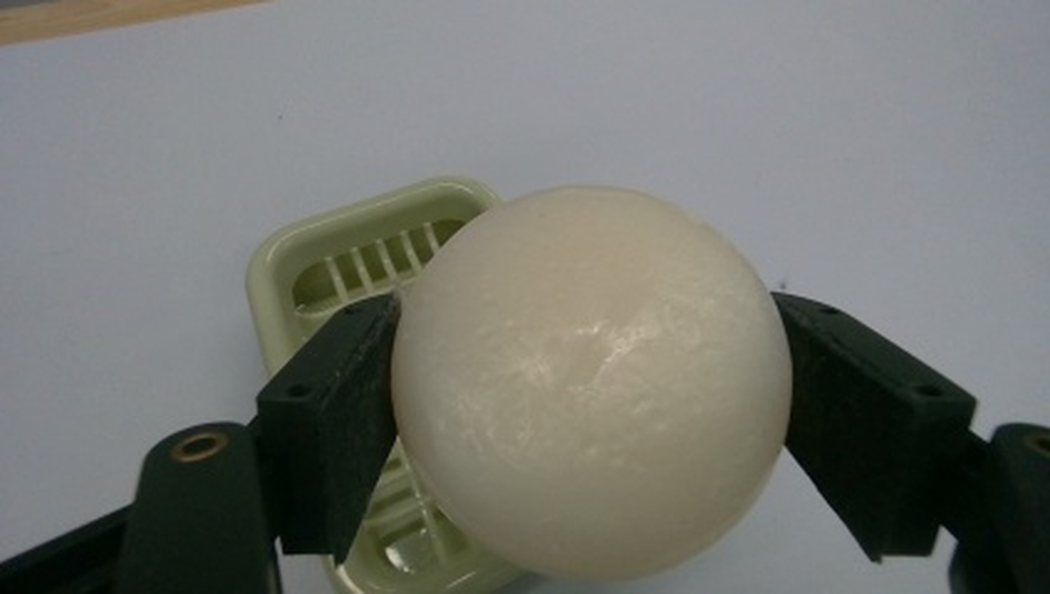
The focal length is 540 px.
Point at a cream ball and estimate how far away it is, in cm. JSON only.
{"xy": [593, 357], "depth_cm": 7.3}
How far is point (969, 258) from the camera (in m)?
0.221
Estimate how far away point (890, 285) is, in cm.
21.3
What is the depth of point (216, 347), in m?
0.184
